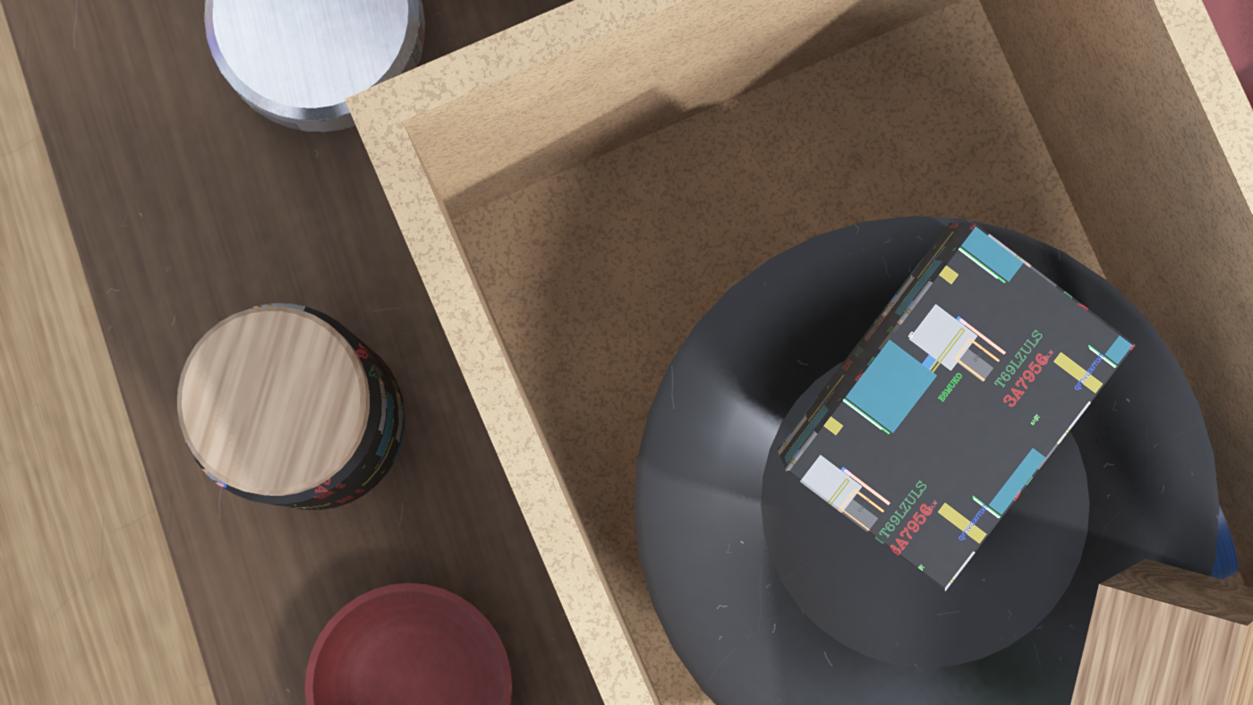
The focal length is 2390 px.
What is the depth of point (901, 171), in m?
0.969
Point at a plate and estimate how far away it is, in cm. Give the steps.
Position in the image: (831, 588)
Endpoints: (637, 460), (1214, 460)
Apparent span = 1214 - 637 = 577 px
Actual span: about 20.3 cm
Depth = focal length * actual span / apparent span = 2390 * 20.3 / 577 = 84.1 cm
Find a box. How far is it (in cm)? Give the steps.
Position in the image: (952, 401)
Endpoints: (858, 524), (1046, 278)
Apparent span = sqrt((1046 - 858)^2 + (524 - 278)^2) = 310 px
Actual span: about 9.9 cm
Depth = focal length * actual span / apparent span = 2390 * 9.9 / 310 = 76.3 cm
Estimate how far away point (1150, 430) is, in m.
0.835
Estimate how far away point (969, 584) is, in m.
0.859
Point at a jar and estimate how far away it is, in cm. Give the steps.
Position in the image: (290, 408)
Endpoints: (273, 504), (310, 307)
Apparent span = sqrt((310 - 273)^2 + (504 - 307)^2) = 200 px
Actual span: about 7.2 cm
Depth = focal length * actual span / apparent span = 2390 * 7.2 / 200 = 86.0 cm
